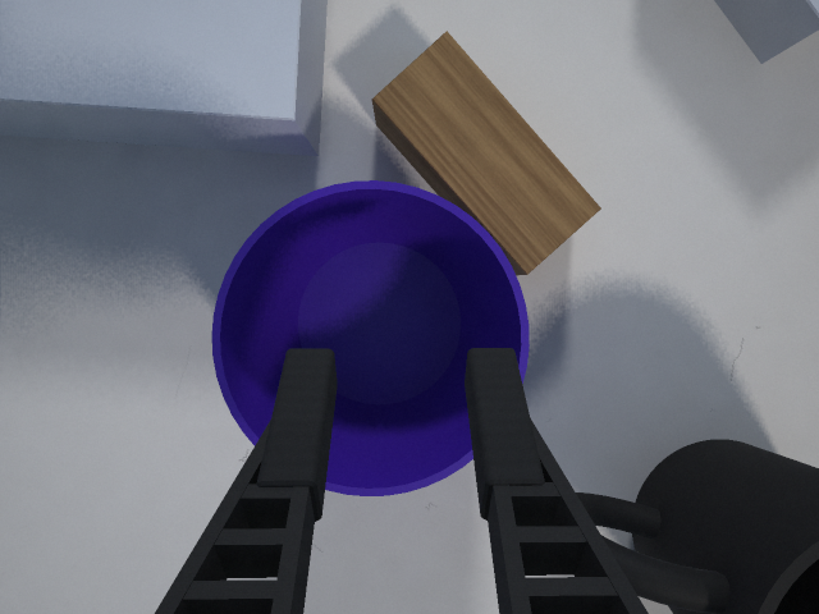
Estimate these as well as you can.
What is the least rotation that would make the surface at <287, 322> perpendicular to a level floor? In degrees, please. 21°
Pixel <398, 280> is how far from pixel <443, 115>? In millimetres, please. 57 mm
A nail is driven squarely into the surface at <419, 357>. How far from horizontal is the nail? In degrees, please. 90°
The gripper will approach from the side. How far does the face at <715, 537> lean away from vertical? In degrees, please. 3°
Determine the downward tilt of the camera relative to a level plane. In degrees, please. 87°
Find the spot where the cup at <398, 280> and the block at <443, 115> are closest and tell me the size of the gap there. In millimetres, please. 7 mm
